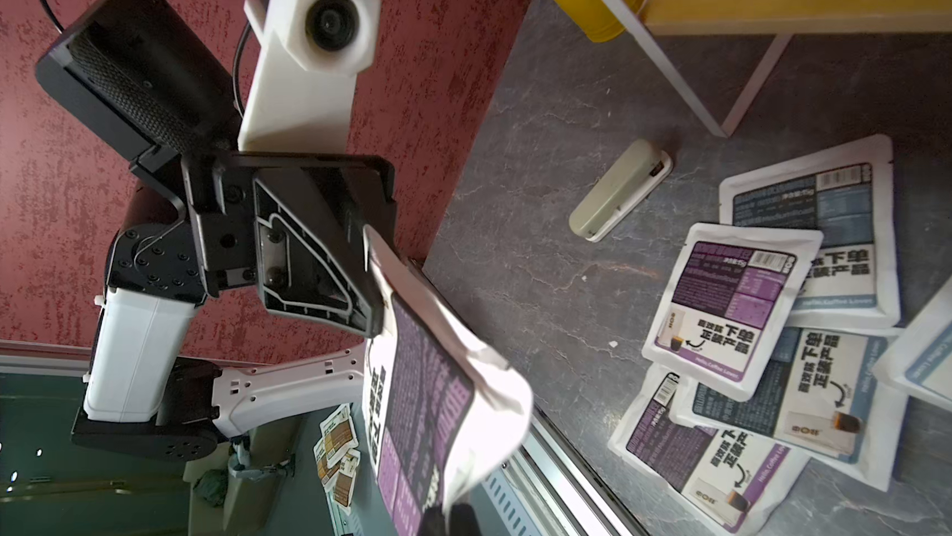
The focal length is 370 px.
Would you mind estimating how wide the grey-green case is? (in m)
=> around 0.047 m
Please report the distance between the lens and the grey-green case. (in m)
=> around 0.373 m
